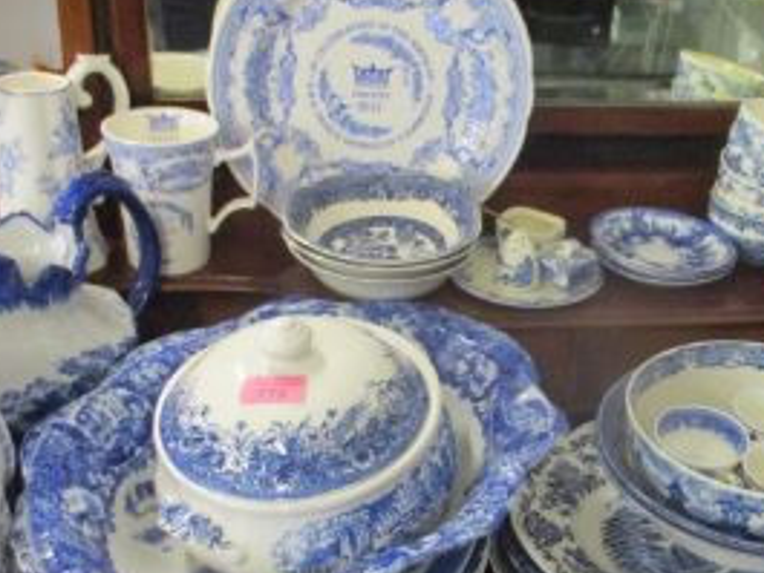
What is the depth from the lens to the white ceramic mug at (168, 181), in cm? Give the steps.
Edge pixels: (176, 106), (176, 277)
Real span across the view ≈ 12.0 cm
Span in the image = 277 - 106 = 171 px
Focal length ≈ 1080 px
Depth = focal length × real span / span in the image = 1080 × 12.0 / 171 = 75.8 cm
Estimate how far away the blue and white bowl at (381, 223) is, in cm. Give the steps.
Edge pixels: (282, 217), (481, 217)
Real span across the view ≈ 14.8 cm
Span in the image = 481 - 282 = 199 px
Depth = focal length × real span / span in the image = 1080 × 14.8 / 199 = 80.3 cm
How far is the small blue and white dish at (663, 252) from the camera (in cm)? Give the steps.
Edge pixels: (589, 233), (738, 257)
Real span across the view ≈ 12.0 cm
Span in the image = √((738 - 589)² + (257 - 233)²) = 151 px
Depth = focal length × real span / span in the image = 1080 × 12.0 / 151 = 85.8 cm
